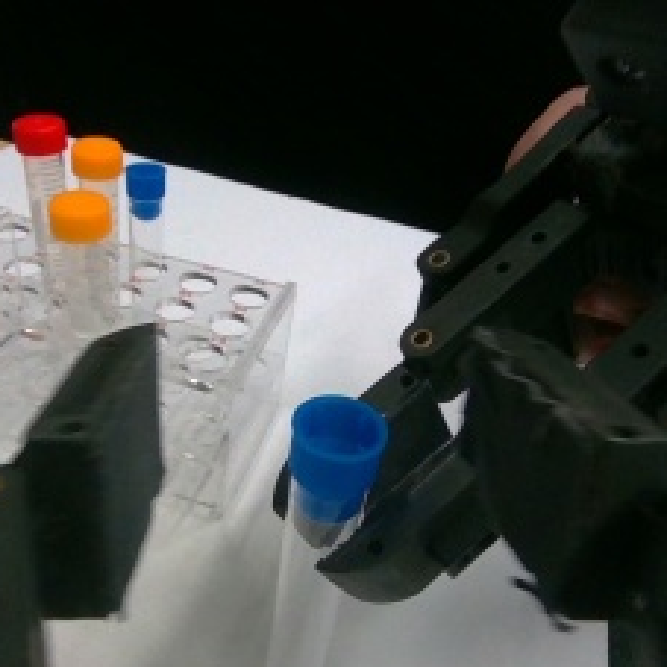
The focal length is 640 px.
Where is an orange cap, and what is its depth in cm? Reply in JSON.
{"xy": [74, 207], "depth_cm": 21.2}
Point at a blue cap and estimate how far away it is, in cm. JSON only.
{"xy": [339, 433], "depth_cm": 11.2}
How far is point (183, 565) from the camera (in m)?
0.246
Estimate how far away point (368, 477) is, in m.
0.107
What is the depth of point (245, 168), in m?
1.103
